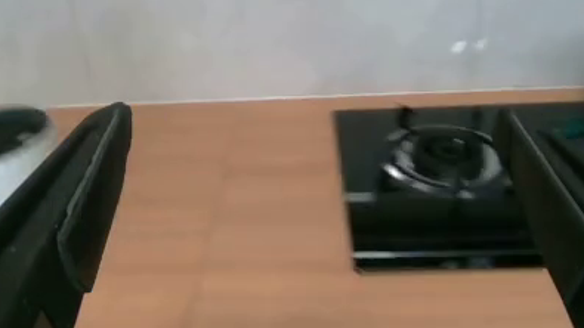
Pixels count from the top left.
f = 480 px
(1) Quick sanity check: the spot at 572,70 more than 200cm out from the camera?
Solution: no
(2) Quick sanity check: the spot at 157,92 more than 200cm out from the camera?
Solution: no
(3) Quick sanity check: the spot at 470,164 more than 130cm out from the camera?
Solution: no
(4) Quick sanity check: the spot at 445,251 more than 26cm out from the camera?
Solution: yes
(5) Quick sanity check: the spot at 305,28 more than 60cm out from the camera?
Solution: yes
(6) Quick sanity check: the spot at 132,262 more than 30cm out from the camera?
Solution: yes
